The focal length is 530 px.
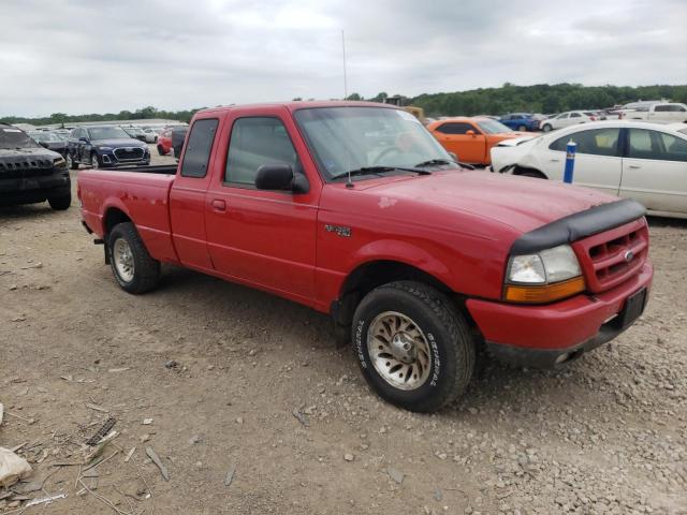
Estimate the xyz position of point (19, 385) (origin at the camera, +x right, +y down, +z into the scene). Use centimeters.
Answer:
(-228, 90, 372)

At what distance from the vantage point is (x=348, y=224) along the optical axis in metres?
3.27

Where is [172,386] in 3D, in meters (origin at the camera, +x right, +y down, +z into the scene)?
(-1.20, 0.90, 3.69)

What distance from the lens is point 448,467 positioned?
2.79m

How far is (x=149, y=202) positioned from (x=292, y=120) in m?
1.93

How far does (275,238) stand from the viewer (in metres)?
3.74

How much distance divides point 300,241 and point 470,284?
50.4 inches

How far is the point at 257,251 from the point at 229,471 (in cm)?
162

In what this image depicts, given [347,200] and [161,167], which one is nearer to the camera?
[347,200]

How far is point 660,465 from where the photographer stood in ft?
8.98

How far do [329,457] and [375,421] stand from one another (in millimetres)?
414

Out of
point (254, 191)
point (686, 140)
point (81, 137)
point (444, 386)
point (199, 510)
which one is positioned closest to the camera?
point (199, 510)

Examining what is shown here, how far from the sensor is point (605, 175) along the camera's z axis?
7.75 metres

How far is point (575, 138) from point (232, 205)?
620 centimetres

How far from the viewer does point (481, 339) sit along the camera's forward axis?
343 centimetres

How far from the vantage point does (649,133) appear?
7.59 m

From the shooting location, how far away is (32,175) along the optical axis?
9727 millimetres

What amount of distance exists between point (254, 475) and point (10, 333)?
3.12m

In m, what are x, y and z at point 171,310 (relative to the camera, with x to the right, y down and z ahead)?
(-1.66, 0.51, 5.08)

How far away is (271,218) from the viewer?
3729 mm

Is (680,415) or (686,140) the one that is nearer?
(680,415)

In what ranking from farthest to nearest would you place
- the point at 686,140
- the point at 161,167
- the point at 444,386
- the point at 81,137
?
the point at 81,137 → the point at 686,140 → the point at 161,167 → the point at 444,386
